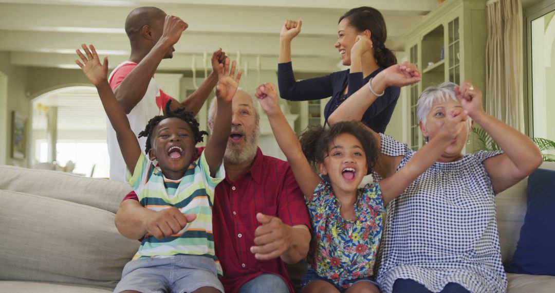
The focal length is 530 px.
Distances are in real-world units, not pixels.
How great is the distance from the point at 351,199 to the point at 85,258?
0.97 m

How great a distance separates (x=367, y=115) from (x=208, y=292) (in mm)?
1080

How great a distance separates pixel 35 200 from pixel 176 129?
66cm

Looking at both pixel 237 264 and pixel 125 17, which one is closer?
pixel 237 264

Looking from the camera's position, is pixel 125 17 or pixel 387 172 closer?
pixel 387 172

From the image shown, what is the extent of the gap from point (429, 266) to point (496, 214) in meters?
0.48

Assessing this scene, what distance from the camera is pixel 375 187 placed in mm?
1814

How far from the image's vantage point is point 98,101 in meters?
13.1

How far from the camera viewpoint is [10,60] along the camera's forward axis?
937 cm

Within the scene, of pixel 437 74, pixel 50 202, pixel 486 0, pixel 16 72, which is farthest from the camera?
pixel 16 72

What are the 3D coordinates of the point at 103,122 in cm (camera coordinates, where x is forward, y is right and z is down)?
(1688, -553, -78)

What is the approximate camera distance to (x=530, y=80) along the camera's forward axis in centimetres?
505

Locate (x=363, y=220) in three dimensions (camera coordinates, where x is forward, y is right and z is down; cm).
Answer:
(177, 29, 25)

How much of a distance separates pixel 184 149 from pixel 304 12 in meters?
5.06

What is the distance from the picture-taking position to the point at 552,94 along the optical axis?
4.72 m

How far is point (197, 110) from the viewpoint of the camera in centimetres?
244

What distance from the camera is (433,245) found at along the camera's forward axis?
177 cm

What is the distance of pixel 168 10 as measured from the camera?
22.4 ft

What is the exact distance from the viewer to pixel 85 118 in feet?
52.6

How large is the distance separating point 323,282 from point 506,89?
387 cm

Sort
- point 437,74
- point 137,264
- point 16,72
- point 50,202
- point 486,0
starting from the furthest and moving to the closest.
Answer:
point 16,72 → point 437,74 → point 486,0 → point 50,202 → point 137,264

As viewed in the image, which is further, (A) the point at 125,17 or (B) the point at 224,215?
(A) the point at 125,17

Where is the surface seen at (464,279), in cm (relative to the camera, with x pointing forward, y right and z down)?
(165, 58, 41)
